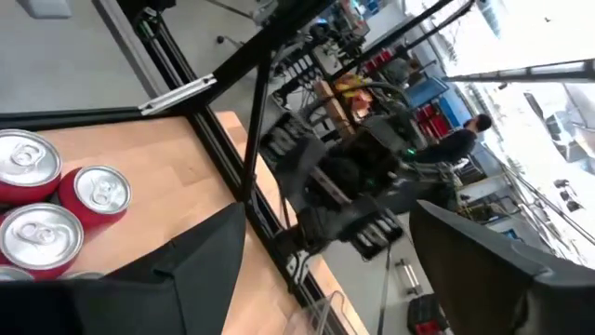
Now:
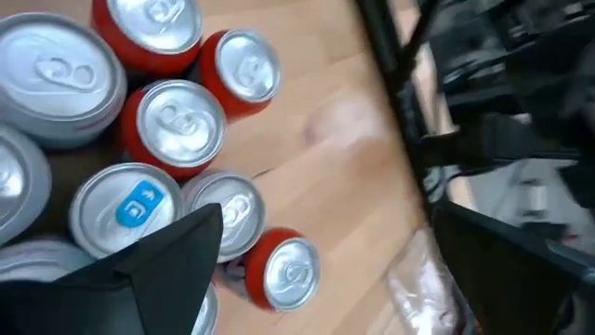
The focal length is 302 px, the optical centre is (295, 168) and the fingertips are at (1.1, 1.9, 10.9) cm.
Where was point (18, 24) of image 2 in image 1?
out of view
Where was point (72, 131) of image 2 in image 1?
out of view
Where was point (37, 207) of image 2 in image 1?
out of view
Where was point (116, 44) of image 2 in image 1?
out of view
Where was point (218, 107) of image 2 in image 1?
[75, 220]
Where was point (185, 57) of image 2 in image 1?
[45, 187]
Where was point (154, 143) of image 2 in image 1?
[14, 254]
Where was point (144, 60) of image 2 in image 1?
[6, 192]
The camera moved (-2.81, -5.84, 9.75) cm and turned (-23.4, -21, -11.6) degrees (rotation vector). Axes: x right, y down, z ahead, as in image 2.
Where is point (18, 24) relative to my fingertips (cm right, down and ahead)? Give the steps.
Same point in image 1: out of view, so can't triangulate
Depth by eye ≈ 13.8 cm
Right of the camera = (x - centre x) * depth / focal length = (18 - 295) * 13.8 / 302 = -12.7 cm
Down from the camera = (y - centre y) * depth / focal length = (24 - 168) * 13.8 / 302 = -6.6 cm
Offset = (right, down, depth) - fingertips = (-12.7, -6.6, 13.8) - (1.1, 1.9, 10.9) = (-13.8, -8.5, 2.9) cm
Would closing now pinch that exact spot? no
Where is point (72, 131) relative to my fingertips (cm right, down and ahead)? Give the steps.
Same point in image 1: out of view, so can't triangulate
Depth by eye ≈ 15.6 cm
Right of the camera ≈ -11.7 cm
Down from the camera ≈ -1.9 cm
Offset = (right, down, depth) - fingertips = (-11.7, -1.9, 15.6) - (1.1, 1.9, 10.9) = (-12.8, -3.8, 4.7) cm
Would closing now pinch that exact spot? no
